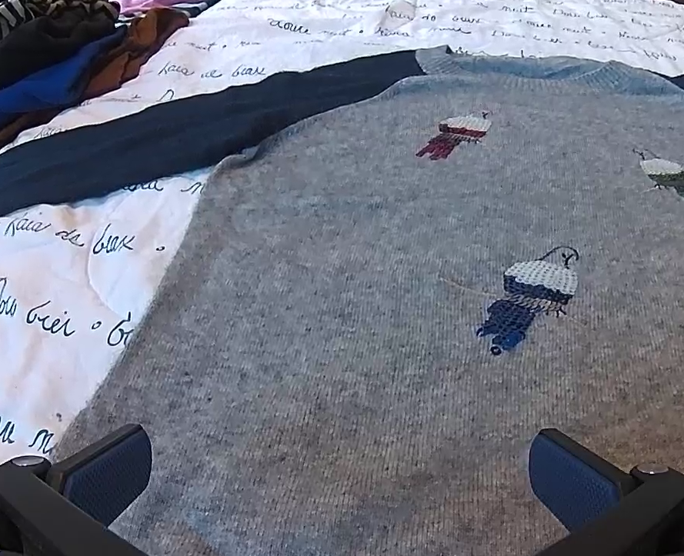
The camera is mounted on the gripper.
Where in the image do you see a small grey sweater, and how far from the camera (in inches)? (425, 257), 10.8 inches
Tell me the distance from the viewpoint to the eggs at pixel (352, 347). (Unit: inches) no eggs in this image
